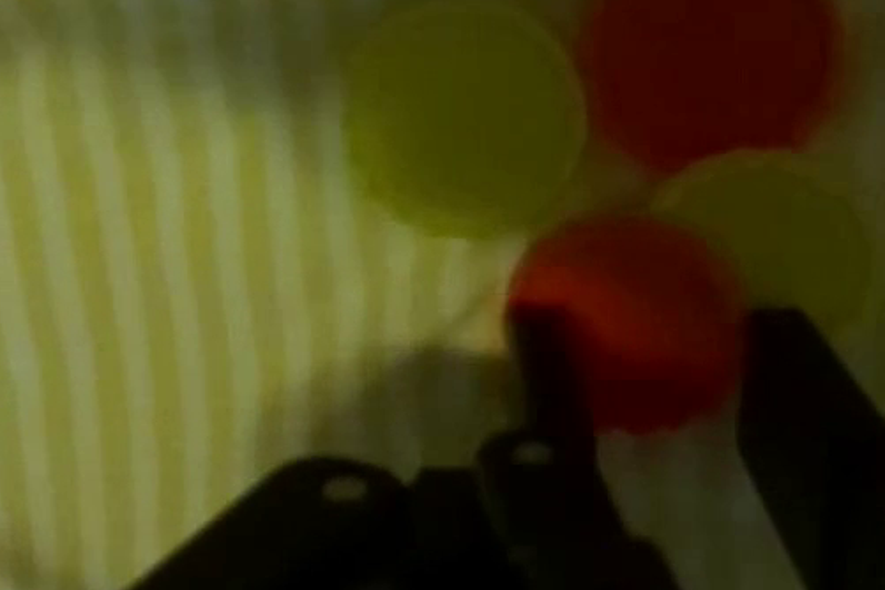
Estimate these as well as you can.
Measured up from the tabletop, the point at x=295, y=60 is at 0 cm.
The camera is 17 cm above the tabletop.
